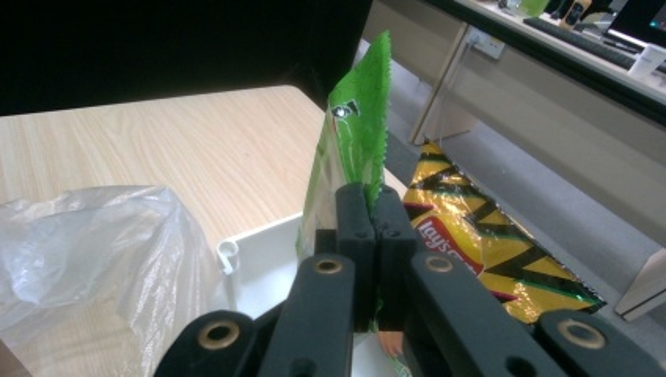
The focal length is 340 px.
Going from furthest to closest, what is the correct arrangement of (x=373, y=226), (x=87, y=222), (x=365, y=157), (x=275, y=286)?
(x=275, y=286)
(x=87, y=222)
(x=365, y=157)
(x=373, y=226)

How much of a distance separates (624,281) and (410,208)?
178.2cm

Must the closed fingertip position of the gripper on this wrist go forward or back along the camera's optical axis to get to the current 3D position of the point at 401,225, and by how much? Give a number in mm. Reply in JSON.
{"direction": "back", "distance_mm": 29}

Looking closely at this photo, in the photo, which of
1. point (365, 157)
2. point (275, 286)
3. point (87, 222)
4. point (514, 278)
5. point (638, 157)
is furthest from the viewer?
point (638, 157)

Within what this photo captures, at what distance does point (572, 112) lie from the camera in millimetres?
1283

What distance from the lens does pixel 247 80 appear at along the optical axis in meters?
1.48

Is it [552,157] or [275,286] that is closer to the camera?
[275,286]

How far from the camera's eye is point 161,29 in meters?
1.13

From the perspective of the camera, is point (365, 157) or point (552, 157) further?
point (552, 157)

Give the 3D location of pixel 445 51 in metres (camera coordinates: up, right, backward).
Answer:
(0.638, 0.520, -1.572)

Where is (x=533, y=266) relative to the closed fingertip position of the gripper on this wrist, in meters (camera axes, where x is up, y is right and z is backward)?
(-0.043, 0.121, -0.108)

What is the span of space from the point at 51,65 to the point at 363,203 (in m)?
1.28

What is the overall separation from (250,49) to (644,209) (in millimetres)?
1600

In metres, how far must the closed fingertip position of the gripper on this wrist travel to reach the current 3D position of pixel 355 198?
0.02

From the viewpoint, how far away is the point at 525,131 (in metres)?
1.43

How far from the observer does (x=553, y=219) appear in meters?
1.72

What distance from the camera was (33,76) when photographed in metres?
0.98

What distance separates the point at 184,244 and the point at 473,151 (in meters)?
2.02

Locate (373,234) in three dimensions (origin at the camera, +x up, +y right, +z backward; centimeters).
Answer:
(-1.1, 0.9, -7.9)

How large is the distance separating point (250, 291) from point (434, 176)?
0.23 meters

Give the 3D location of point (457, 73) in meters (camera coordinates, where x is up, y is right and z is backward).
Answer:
(0.535, 0.577, -1.568)

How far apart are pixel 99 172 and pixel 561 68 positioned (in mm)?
1049

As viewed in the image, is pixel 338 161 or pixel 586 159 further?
pixel 586 159

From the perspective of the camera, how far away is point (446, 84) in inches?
64.04

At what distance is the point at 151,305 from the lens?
0.665ft

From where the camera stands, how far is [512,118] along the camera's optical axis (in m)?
1.45

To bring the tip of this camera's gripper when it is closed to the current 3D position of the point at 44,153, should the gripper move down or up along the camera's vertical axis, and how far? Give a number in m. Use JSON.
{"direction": "up", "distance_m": 0.053}
